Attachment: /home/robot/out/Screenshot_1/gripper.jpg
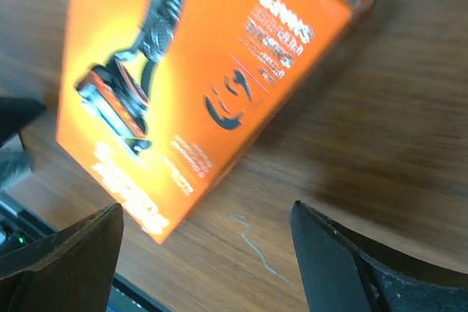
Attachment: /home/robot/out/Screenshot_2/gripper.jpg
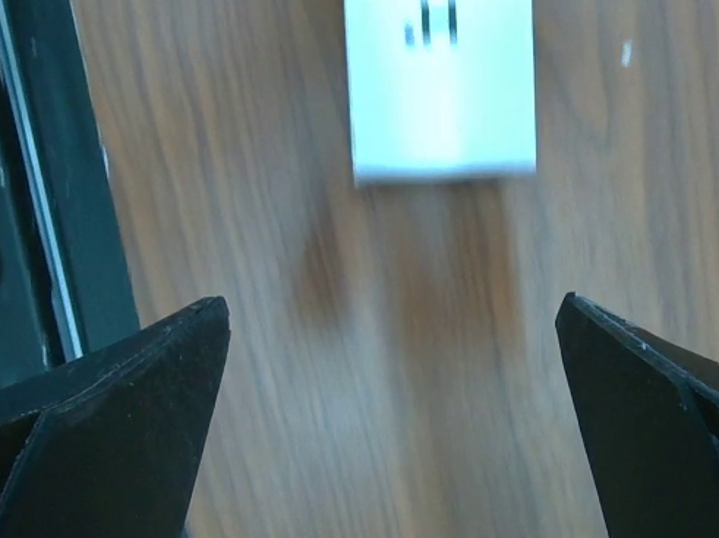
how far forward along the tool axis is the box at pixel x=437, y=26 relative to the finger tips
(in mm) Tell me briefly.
Around 78 mm forward.
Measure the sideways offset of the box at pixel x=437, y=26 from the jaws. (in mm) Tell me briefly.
That's 13 mm right.
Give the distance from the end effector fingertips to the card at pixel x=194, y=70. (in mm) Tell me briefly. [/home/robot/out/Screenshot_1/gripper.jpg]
60 mm from the fingertips.
